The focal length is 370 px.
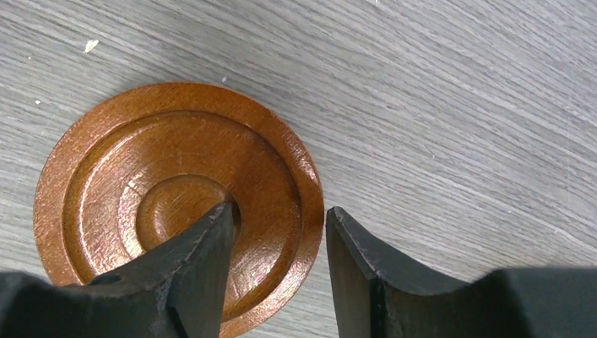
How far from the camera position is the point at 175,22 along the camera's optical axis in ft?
0.438

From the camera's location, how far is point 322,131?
15.6 centimetres

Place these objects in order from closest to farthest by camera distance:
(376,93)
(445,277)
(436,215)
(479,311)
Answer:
(479,311)
(445,277)
(376,93)
(436,215)

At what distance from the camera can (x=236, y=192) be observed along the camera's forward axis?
0.145m

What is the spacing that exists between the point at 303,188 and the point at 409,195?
56 millimetres

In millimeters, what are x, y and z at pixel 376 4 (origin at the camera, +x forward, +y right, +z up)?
(150, 32, 67)

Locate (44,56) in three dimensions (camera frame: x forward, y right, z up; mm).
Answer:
(126, -91, 40)

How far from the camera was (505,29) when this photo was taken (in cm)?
16.6

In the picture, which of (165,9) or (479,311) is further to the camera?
(165,9)

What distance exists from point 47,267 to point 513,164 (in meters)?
0.210

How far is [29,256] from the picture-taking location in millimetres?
139

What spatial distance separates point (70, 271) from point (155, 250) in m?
0.063

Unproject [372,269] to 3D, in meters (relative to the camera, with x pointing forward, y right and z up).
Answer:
(0.084, 0.017, -0.023)

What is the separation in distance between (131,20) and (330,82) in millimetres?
79

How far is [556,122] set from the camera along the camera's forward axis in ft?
0.603

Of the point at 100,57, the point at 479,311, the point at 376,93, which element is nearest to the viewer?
the point at 479,311

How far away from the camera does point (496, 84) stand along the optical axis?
17.1cm

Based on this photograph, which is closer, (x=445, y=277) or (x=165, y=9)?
(x=445, y=277)

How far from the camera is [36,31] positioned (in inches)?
4.86

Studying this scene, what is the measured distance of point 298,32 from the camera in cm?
14.5

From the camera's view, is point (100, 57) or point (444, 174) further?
point (444, 174)

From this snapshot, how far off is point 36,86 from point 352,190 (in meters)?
0.131
